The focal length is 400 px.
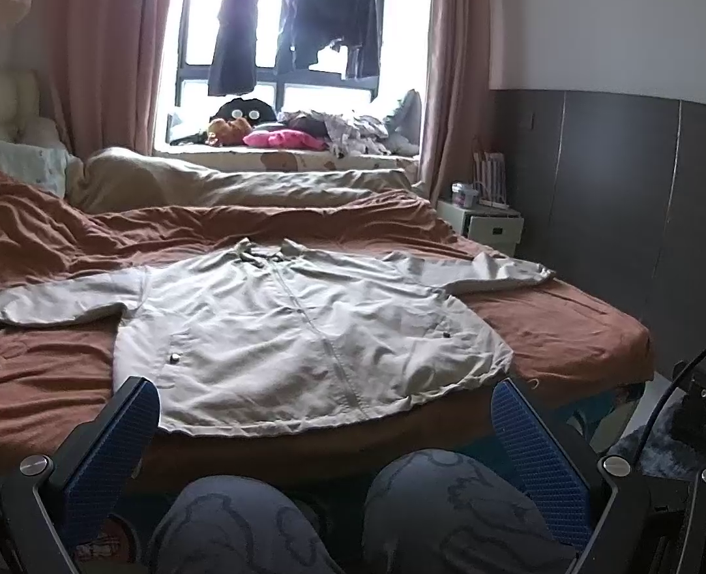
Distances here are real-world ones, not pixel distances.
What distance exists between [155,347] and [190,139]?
6.618 ft

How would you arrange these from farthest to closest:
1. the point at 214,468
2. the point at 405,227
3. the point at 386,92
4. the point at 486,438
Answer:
the point at 386,92, the point at 405,227, the point at 486,438, the point at 214,468

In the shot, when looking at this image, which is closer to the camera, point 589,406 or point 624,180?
point 589,406

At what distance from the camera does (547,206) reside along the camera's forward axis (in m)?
1.952

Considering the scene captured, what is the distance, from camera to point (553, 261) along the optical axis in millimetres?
1947

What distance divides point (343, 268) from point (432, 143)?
55.48 inches

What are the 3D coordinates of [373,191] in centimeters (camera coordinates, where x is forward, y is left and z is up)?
(157.4, -8.3, 37.9)

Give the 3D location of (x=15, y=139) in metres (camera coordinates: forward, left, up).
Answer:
(1.204, 1.460, 0.621)

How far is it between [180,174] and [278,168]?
28.68 inches

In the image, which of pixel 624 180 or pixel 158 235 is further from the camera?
pixel 624 180

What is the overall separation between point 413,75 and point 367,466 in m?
2.601

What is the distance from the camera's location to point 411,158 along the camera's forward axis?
2.308 meters

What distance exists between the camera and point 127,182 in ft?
4.040

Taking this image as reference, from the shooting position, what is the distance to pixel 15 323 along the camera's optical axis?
1.742ft

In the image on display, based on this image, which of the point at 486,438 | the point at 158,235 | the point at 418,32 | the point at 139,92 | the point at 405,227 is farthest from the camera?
the point at 418,32

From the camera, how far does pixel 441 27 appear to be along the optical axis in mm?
1868

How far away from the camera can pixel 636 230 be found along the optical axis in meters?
1.457

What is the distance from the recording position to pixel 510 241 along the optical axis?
6.828 ft

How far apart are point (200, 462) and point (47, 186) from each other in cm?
119.9

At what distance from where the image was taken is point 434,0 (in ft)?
6.071

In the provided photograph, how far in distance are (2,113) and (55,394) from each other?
161.7cm

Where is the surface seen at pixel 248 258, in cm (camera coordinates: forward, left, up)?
(97.5, 25.8, 6.9)

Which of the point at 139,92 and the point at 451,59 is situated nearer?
the point at 139,92
